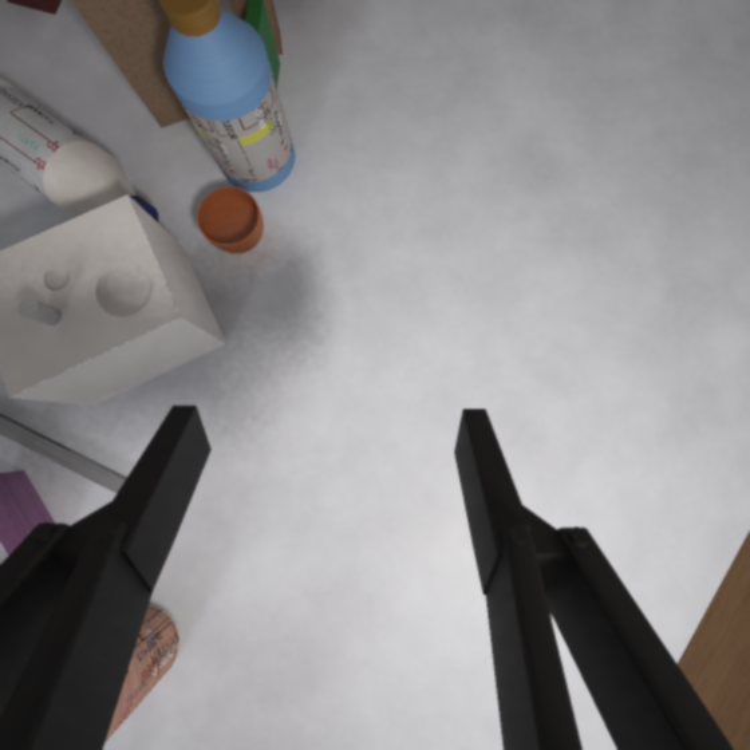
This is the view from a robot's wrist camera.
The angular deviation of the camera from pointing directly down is 8 deg.
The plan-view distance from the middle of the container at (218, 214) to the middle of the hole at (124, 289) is 90 millimeters.
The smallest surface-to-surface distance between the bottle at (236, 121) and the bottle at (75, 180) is 60 millimeters.
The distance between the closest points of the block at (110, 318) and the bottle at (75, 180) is 6 millimeters.
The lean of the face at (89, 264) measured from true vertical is 90 deg.
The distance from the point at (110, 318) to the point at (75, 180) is 123 millimeters.
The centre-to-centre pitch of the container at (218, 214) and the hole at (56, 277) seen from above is 112 millimeters.
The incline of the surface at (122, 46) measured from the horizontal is 90 deg.
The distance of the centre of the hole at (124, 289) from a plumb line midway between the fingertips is 168 millimeters.
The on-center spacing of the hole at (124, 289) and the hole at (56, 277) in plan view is 44 millimeters.
